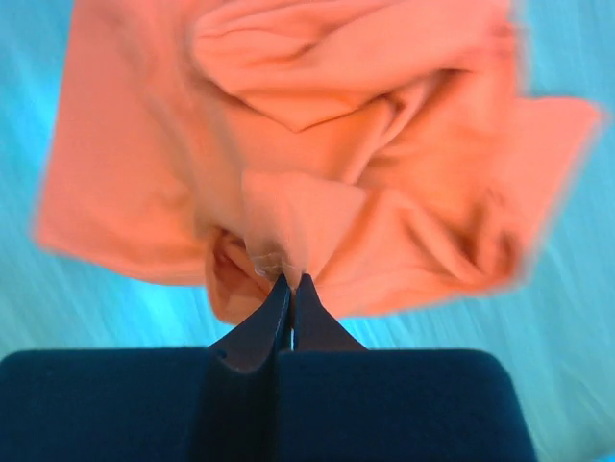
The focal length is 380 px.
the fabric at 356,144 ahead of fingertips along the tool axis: 0.112 metres
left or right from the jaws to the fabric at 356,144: right
